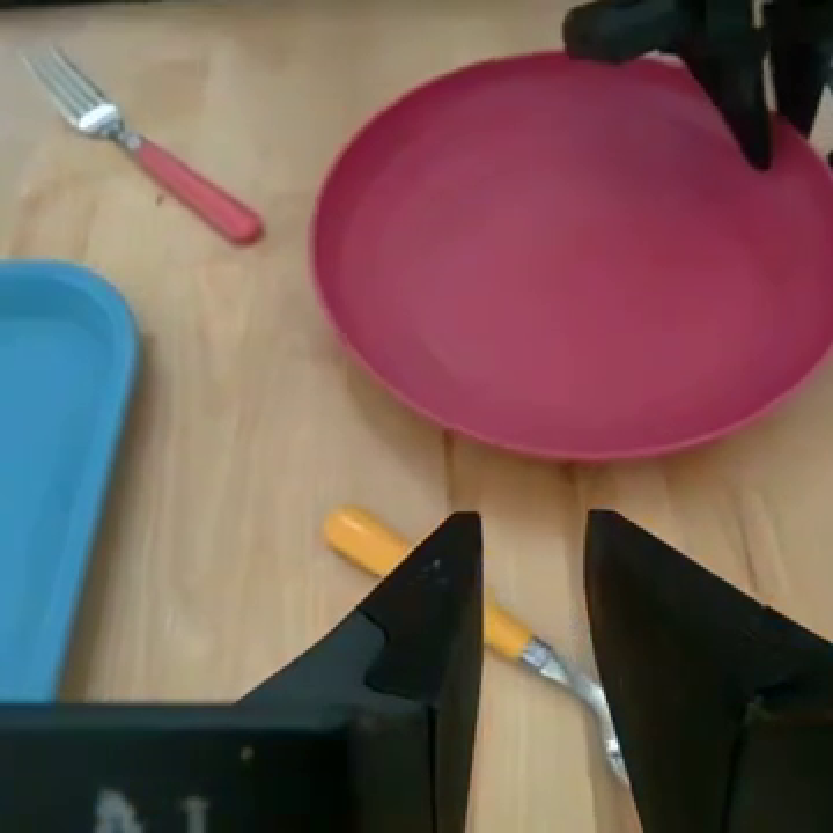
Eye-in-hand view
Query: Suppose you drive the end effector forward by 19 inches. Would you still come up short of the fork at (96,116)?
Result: No
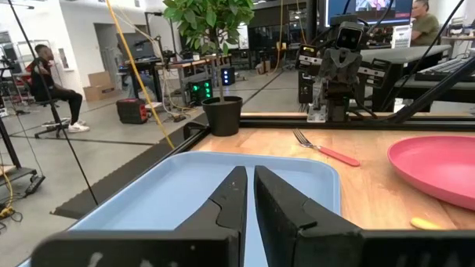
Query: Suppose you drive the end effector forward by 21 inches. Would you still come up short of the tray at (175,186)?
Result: No
